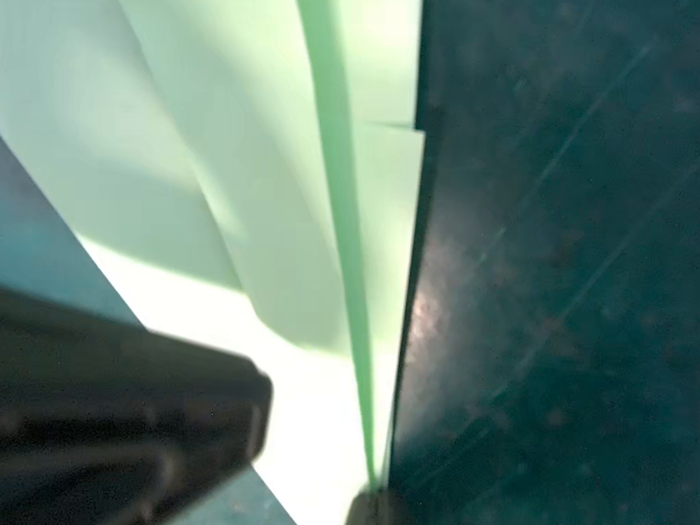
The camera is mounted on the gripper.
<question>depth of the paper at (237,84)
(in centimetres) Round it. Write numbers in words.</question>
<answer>eight centimetres</answer>
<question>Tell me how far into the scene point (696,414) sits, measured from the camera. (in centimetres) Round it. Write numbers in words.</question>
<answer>seven centimetres</answer>
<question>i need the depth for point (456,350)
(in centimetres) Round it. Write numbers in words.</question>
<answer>eight centimetres</answer>
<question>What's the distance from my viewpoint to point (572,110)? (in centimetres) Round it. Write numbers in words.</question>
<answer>seven centimetres</answer>
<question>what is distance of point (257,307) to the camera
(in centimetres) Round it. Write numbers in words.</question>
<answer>ten centimetres</answer>
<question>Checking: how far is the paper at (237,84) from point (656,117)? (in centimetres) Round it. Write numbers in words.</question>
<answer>seven centimetres</answer>
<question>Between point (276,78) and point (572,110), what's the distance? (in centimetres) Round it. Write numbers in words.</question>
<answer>five centimetres</answer>
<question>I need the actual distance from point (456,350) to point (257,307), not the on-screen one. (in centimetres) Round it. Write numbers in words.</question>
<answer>four centimetres</answer>
